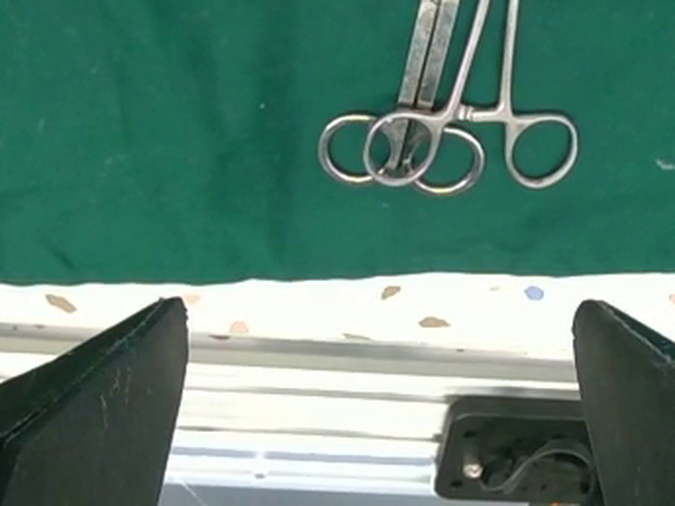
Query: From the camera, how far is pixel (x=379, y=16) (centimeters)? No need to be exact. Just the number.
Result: 22
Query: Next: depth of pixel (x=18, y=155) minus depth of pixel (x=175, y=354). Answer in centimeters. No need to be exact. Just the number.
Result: 12
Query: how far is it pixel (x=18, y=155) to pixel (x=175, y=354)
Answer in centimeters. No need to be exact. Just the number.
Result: 15
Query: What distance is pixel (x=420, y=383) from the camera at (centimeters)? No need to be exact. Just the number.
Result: 34
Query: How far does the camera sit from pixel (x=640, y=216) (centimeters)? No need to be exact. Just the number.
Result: 26
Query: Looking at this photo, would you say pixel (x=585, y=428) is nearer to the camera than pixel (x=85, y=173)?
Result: No.
